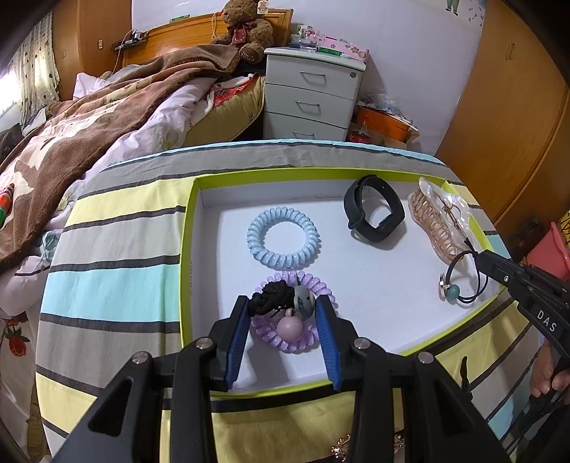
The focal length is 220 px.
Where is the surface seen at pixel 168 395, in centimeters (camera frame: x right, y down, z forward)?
(-6.9, 9.1, 9.6)

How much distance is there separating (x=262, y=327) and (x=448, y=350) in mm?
151

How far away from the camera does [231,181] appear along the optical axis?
0.548 feet

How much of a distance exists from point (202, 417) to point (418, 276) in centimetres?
18.2

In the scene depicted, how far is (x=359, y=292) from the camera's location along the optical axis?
147 mm

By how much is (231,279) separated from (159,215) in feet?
0.309

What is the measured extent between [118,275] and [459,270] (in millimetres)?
311

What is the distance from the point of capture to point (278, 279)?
0.460 ft

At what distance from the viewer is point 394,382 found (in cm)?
6.0

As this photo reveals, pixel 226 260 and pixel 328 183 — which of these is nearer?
pixel 226 260

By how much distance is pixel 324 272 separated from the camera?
0.506 ft

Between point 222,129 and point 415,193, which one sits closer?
point 415,193

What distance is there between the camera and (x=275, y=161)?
0.753ft

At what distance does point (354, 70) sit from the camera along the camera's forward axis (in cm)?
59.7

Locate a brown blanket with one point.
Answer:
(89,118)

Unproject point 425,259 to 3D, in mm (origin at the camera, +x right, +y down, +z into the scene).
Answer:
(133, 14, 171)

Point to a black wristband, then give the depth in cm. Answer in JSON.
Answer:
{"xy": [356, 210], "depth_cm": 16.0}

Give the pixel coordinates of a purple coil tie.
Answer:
(285, 347)

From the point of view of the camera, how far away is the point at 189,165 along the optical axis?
0.217 meters

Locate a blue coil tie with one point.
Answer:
(257, 242)

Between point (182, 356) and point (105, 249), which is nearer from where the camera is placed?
point (182, 356)
